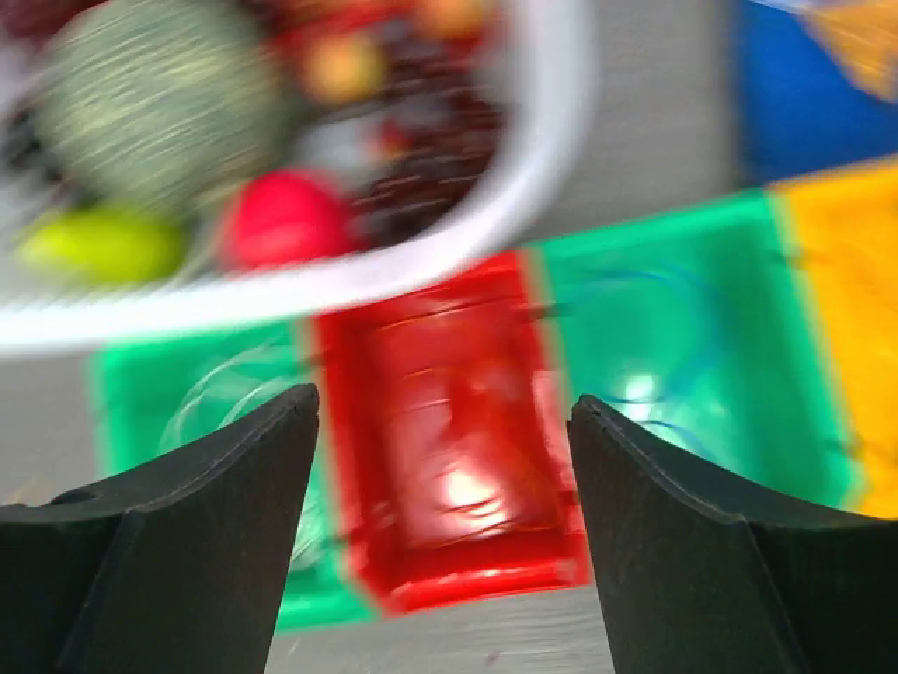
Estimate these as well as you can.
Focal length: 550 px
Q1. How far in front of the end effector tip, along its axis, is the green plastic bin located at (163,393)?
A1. 9.6 centimeters

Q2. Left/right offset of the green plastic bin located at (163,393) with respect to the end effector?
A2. 16.6 centimeters to the left

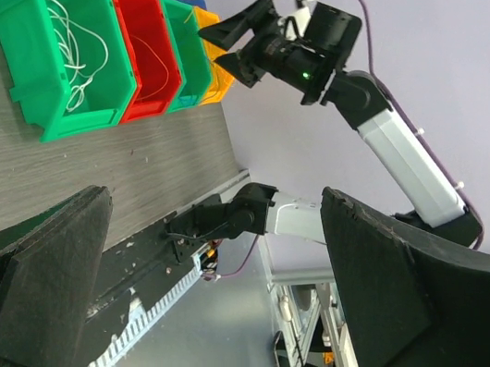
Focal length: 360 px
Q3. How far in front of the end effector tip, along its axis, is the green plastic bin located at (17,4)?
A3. 25.5 centimeters

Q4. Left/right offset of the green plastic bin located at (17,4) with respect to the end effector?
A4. 19.7 centimeters to the left

